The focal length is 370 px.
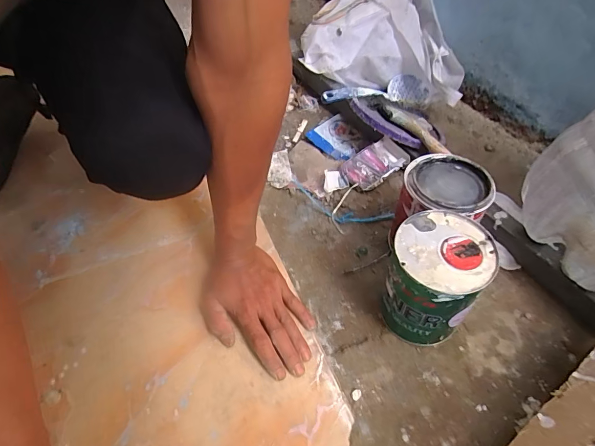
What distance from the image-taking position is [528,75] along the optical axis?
2.140ft

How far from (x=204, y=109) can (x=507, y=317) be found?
0.451 m

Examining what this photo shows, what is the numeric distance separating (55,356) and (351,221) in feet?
1.373

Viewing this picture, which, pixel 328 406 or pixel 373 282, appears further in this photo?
pixel 373 282

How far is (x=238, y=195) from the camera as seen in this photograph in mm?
387

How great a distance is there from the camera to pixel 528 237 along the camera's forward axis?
1.651ft

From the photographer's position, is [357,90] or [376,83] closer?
[357,90]

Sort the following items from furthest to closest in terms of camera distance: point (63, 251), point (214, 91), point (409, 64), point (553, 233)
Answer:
point (409, 64) → point (63, 251) → point (553, 233) → point (214, 91)

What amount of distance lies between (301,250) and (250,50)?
12.93 inches

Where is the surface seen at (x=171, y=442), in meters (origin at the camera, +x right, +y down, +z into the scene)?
(-0.131, 0.228, 0.387)

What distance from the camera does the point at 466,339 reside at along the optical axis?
463mm

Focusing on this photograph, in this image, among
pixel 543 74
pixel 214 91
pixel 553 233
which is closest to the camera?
pixel 214 91

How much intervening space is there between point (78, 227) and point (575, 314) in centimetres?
68.5

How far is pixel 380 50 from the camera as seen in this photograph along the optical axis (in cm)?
72.1

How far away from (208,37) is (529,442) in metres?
0.454

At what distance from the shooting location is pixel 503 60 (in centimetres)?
67.1

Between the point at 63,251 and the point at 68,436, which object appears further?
the point at 63,251

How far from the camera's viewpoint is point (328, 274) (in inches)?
20.54

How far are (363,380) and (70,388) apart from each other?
330 mm

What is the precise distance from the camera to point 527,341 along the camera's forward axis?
476mm

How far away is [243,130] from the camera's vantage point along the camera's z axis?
319mm

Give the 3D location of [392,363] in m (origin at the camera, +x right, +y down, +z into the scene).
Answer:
(0.113, 0.167, 0.441)

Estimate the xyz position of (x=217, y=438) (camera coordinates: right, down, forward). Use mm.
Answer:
(-83, 225, 389)
